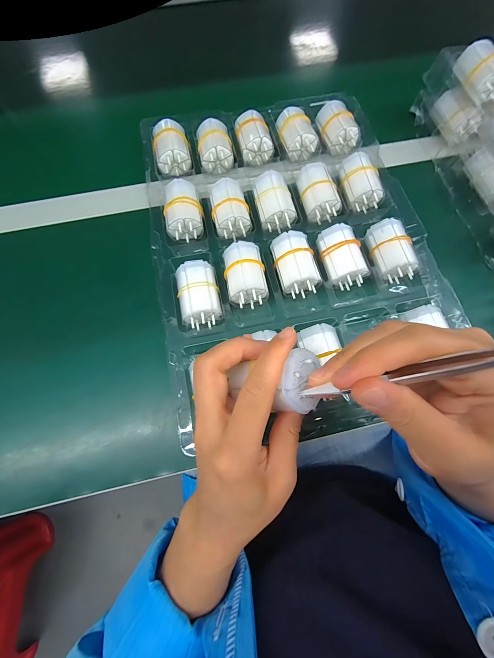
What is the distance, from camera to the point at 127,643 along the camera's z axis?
0.180 m

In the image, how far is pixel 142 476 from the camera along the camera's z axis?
238 mm

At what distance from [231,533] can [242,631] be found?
5.8 cm

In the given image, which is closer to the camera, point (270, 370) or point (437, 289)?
point (270, 370)

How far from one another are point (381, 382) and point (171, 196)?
279 mm

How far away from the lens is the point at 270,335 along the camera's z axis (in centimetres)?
24.6

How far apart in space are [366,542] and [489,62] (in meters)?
0.492

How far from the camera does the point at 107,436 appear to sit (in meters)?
0.249

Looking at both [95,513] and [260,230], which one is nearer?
[260,230]

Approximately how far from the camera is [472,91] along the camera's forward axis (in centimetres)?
31.1

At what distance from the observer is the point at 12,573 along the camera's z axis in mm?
601

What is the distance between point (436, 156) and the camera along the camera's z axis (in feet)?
1.151

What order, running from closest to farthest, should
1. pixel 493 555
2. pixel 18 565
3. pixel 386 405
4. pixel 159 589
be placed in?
pixel 386 405
pixel 493 555
pixel 159 589
pixel 18 565

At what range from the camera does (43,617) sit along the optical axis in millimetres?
644

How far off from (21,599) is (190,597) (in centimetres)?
77.0

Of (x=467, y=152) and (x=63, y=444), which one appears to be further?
(x=467, y=152)

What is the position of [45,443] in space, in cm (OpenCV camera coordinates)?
(-18.1, 10.4, 24.6)

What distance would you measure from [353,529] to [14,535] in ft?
2.796

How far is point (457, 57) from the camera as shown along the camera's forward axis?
320mm

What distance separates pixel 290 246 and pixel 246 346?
14.6cm

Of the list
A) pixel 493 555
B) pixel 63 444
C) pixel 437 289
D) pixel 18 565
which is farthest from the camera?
pixel 18 565

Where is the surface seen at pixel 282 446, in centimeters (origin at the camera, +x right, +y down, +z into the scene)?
(2.3, 7.5, 17.4)

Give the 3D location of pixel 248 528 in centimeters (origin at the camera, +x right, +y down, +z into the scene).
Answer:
(0.1, 12.1, 16.6)
